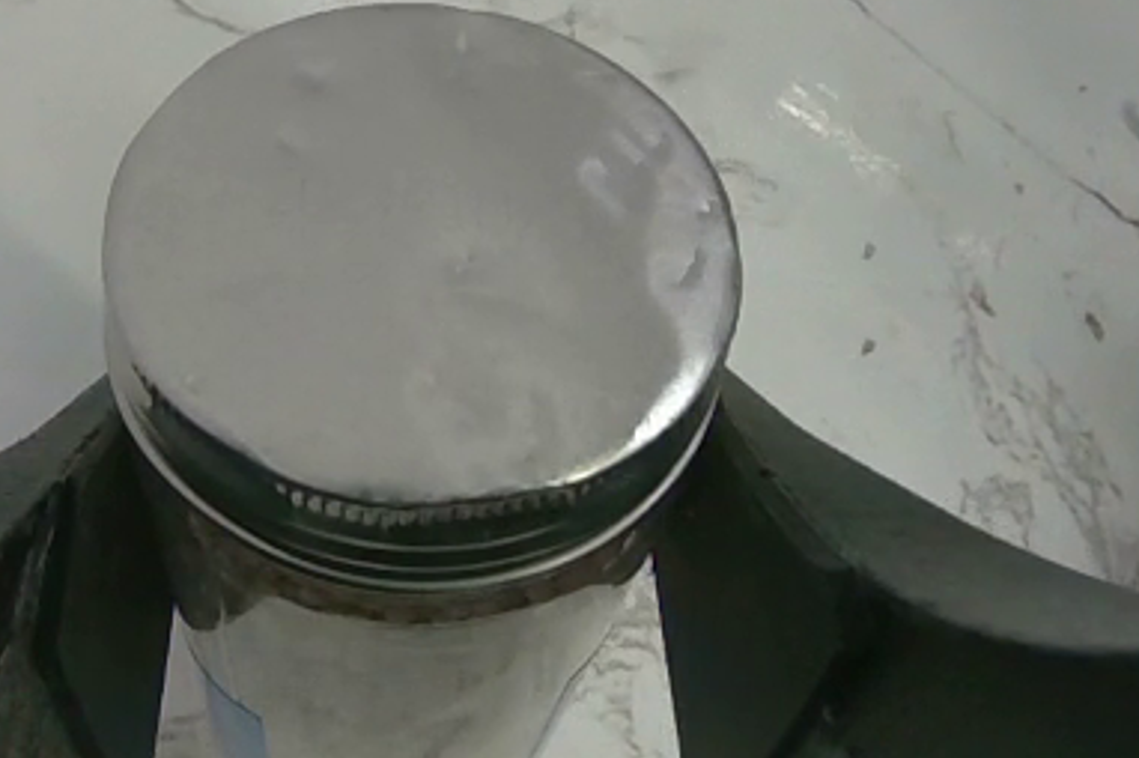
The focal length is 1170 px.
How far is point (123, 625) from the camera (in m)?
0.106
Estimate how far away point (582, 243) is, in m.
0.105
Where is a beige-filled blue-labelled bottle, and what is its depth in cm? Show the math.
Pixel: (424, 252)
Edges: (159, 510), (728, 343)
Size in the image = sqrt((728 - 159)**2 + (510 - 343)**2) = 593 px
Actual size ~ 5.1 cm
Distance = focal length * actual size / size in the image = 1170 * 5.1 / 593 = 10.1 cm
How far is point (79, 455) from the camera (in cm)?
10.3
